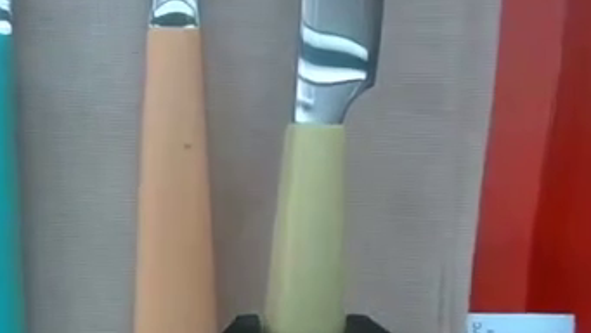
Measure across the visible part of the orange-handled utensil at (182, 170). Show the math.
Physical size ≈ 1.3 cm
Endpoints: (141, 170), (208, 171)
Apparent size = √((208 − 141)² + (171 − 170)²) = 67 px
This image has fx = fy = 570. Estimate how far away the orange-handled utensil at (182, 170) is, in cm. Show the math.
Distance from the camera = focal length × physical size ÷ apparent size = 570 × 1.3 ÷ 67 = 11.1 cm
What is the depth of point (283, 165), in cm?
11.3
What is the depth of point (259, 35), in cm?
11.0
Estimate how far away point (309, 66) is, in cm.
10.7
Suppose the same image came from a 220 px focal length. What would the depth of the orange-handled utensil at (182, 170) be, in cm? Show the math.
Distance from the camera = focal length × physical size ÷ apparent size = 220 × 1.3 ÷ 67 = 4.3 cm
